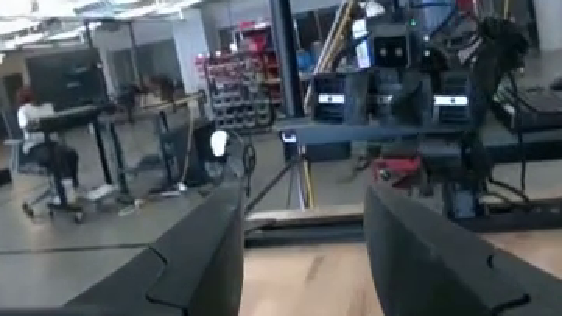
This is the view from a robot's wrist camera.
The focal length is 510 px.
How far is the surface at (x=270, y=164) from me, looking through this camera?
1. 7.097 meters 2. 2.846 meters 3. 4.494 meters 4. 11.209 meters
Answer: 3.
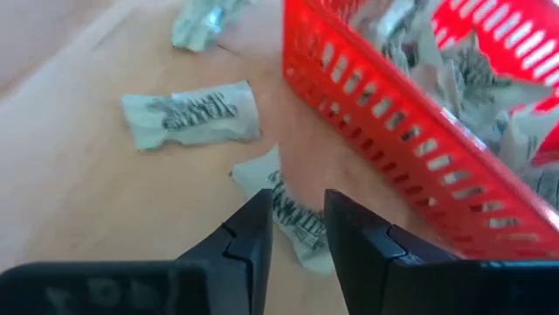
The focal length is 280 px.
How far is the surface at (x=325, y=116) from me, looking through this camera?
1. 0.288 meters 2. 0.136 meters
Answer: 2.
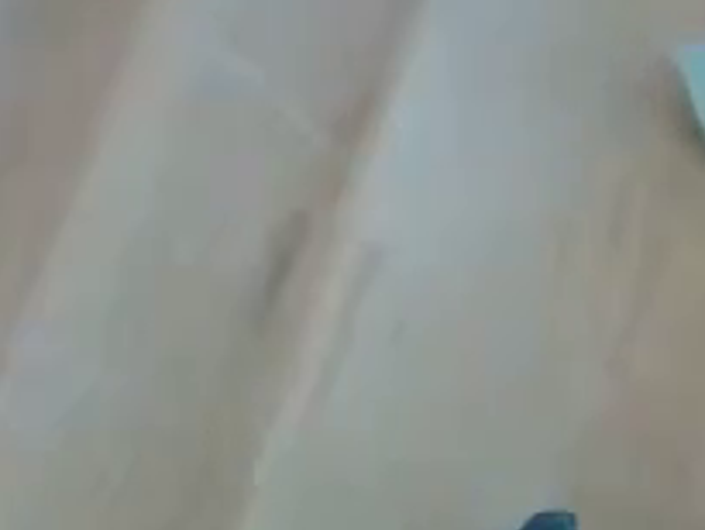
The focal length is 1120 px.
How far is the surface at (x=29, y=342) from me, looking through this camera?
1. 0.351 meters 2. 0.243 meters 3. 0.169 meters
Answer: 3.
